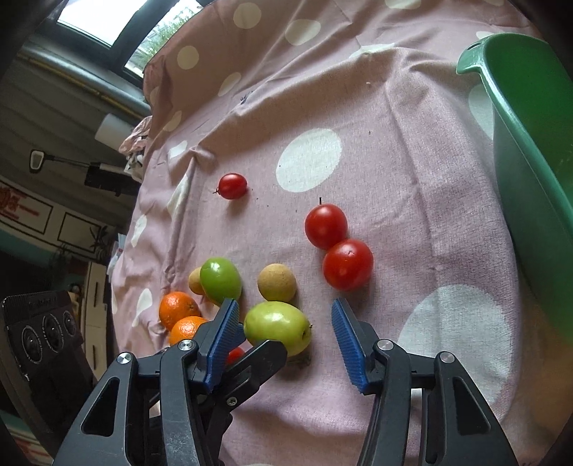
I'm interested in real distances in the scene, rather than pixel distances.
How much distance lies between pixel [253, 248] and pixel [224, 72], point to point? approximately 0.448 metres
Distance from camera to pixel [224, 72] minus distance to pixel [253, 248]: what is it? approximately 0.181 metres
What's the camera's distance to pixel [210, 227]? approximately 0.241 metres
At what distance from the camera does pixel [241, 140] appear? approximately 0.242 metres
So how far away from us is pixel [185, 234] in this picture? approximately 0.237 metres
